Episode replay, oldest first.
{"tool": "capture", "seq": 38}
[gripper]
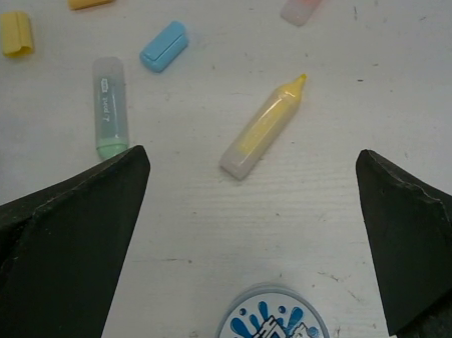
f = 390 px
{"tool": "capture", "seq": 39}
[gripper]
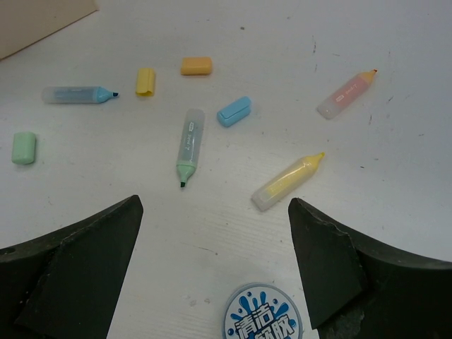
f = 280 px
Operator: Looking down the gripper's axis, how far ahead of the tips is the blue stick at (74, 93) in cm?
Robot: 23.4 centimetres
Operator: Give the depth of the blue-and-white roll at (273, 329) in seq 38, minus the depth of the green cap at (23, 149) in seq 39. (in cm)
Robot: -12.8 centimetres
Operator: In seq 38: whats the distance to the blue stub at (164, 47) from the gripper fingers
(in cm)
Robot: 21.1 centimetres
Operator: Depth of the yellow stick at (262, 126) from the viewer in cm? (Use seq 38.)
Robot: 31.2 centimetres
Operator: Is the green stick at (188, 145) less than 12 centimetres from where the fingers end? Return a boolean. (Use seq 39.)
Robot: false
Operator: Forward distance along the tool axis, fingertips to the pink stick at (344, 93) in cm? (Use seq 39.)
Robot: 22.7 centimetres
